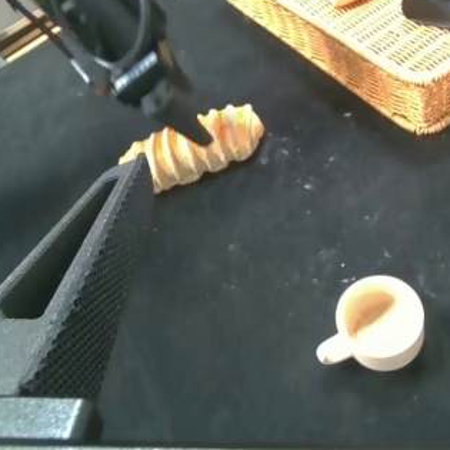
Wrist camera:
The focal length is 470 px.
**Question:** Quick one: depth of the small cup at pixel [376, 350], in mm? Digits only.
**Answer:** 289

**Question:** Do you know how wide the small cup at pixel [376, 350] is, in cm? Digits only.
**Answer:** 5.5

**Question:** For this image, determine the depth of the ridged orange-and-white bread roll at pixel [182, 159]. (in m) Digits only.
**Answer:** 0.446

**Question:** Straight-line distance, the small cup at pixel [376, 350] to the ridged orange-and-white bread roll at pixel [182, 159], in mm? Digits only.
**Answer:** 258

